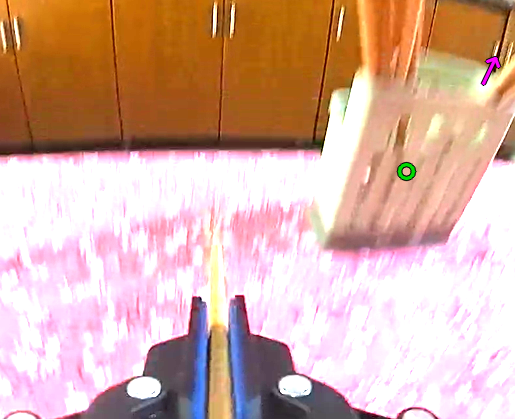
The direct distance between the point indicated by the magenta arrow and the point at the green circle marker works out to 1618 millimeters.
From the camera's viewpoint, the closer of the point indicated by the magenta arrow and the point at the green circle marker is the point at the green circle marker.
